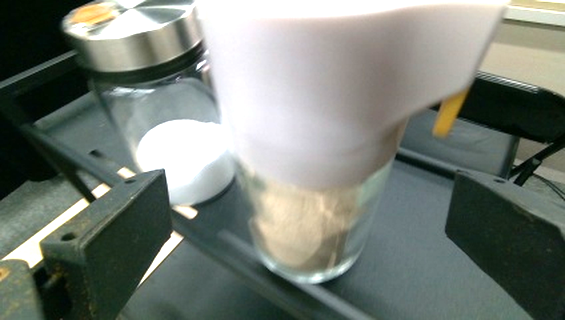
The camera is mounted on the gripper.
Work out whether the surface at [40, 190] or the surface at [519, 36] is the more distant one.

the surface at [40, 190]

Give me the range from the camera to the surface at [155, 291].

42.2 centimeters

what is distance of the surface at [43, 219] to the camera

128.5 centimeters

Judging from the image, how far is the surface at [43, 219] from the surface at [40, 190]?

19.0 centimeters

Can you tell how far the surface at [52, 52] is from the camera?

107.2 centimeters

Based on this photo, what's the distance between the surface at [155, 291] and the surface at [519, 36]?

120.1 centimeters

